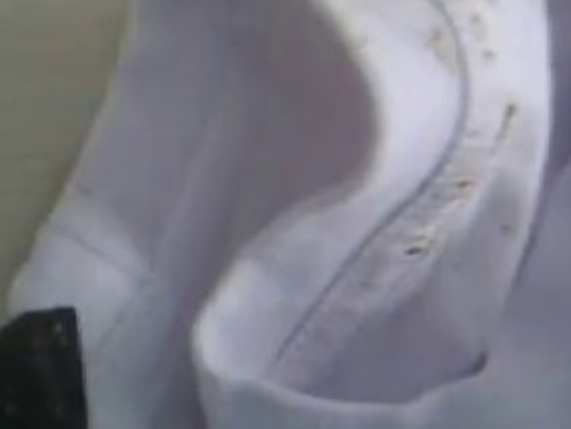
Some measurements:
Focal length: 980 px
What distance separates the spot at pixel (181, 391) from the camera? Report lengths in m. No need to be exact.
Roughly 0.16 m

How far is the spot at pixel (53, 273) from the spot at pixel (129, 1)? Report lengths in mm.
Roughly 48 mm

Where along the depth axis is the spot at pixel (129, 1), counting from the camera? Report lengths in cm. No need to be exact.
Roughly 17 cm

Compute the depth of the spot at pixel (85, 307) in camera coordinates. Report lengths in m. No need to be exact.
Roughly 0.16 m

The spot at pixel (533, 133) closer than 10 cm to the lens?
Nope

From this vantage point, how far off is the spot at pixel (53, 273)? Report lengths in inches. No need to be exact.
Roughly 6 in

